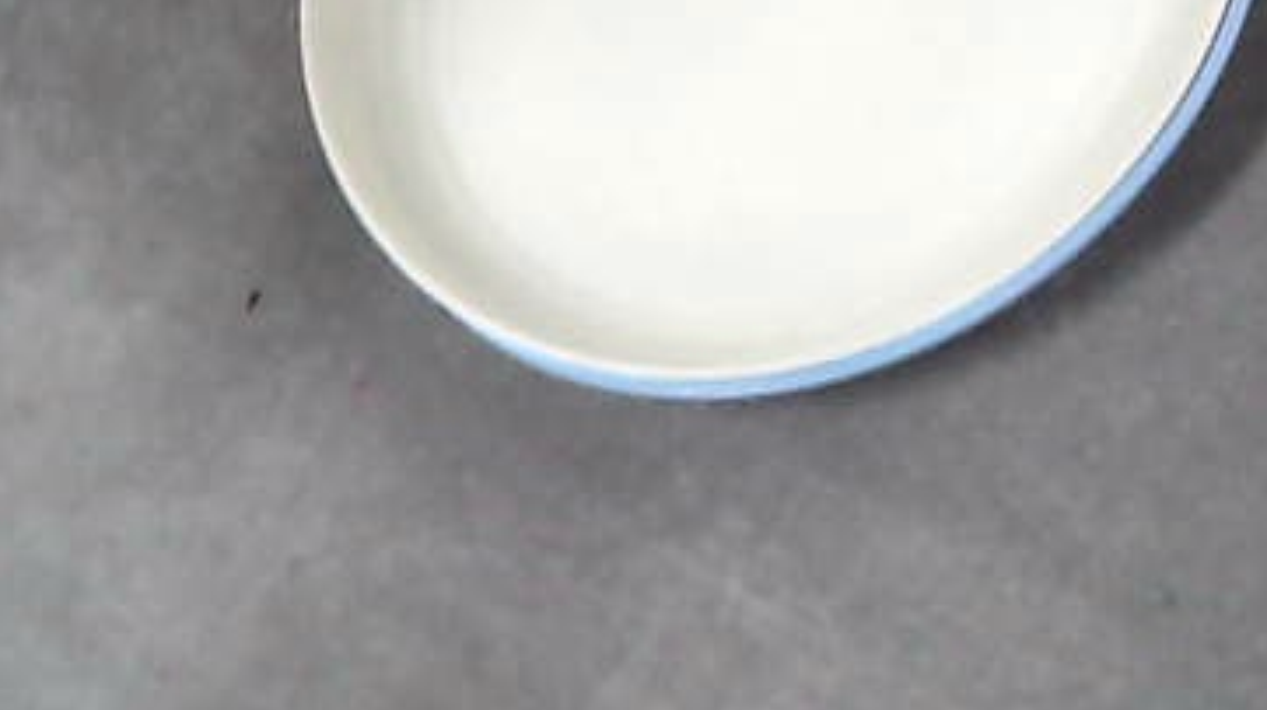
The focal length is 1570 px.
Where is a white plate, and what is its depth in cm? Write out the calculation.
Location: (747, 40)
Endpoints: (306, 52), (1226, 52)
Size in pixels = 1226 - 306 = 920 px
True size ≈ 20.0 cm
Distance = focal length * true size / size in pixels = 1570 * 20.0 / 920 = 34.1 cm
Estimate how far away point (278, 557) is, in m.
0.380
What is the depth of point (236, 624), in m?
0.380
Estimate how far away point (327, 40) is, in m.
0.374
